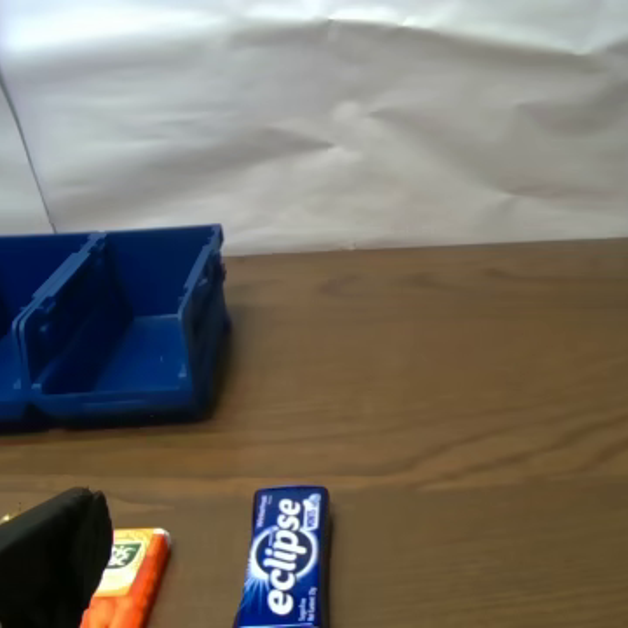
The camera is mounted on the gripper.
Input: Does the blue pack at 285,599 appear on the left or right relative to the tool tip?
Output: left
Input: in gripper frame, up/down to the blue pack at 285,599?
Output: down: 14.5 centimeters
